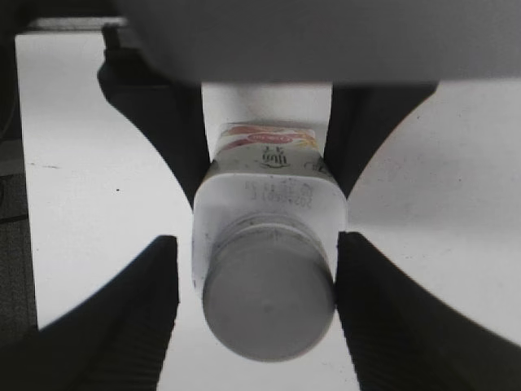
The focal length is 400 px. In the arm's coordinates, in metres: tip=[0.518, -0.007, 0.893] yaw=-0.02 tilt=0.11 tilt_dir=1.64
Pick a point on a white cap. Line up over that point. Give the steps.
White cap: pixel (269, 301)
Spot straight below the gripper: (258, 264)
Gap right in the image ≈ 0.003 m
Gap up in the image ≈ -0.008 m
Image right, in the arm's axes = (cos(yaw), sin(yaw)) = (cos(-0.02), sin(-0.02)) = (1.000, -0.020)
Image up, in the arm's axes = (-sin(yaw), cos(yaw)) = (0.020, 1.000)
Move = gap right × image right + gap up × image up = 0.003 × (1.000, -0.020) + (-0.008) × (0.020, 1.000) = (0.003, -0.008) m
Goal = tip + move = (0.518, -0.007) + (0.003, -0.008) = (0.521, -0.015) m
Distance to move = √(0.003² + (-0.008)²) = 0.009 m
Lined up already (within 0.02 m)? 0.009 < 0.02, so yes
